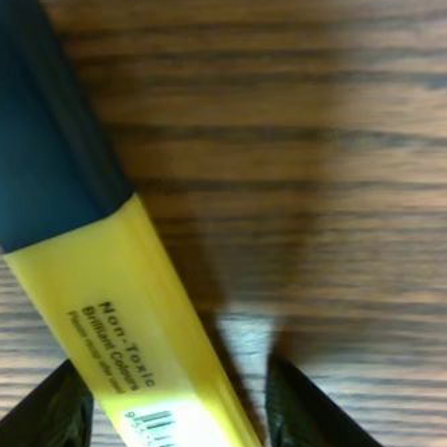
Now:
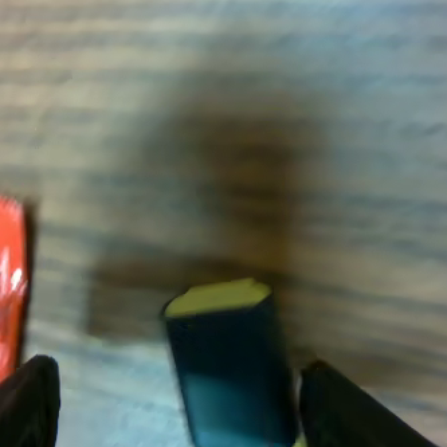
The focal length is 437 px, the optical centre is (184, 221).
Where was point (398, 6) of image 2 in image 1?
out of view
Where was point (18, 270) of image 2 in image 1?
out of view
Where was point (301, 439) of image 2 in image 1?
[132, 199]
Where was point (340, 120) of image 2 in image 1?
out of view
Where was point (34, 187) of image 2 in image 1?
out of view
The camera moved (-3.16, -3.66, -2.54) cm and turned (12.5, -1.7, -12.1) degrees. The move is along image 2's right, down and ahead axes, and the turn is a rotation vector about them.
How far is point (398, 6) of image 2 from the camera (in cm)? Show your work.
Match in image 1: out of view, so can't triangulate
Depth ≈ 8.7 cm
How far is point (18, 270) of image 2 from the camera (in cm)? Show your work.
Match in image 1: out of view, so can't triangulate
Depth ≈ 10.6 cm
